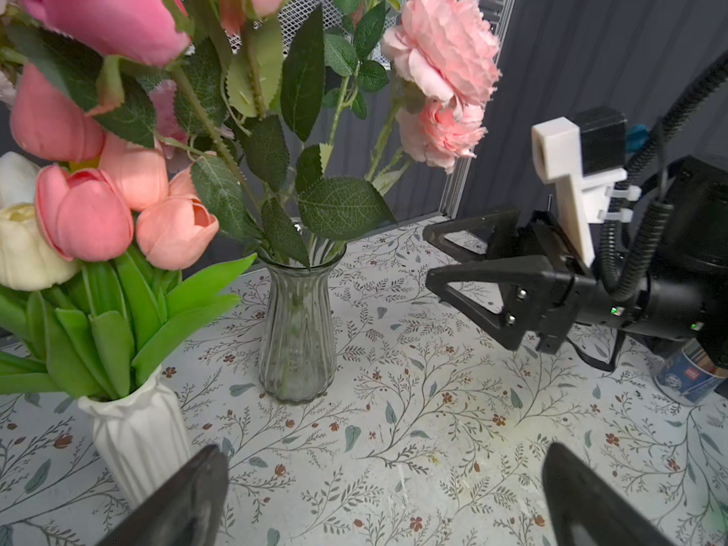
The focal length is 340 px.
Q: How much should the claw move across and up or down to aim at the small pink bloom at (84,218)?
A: 137 millimetres left, 35 millimetres up
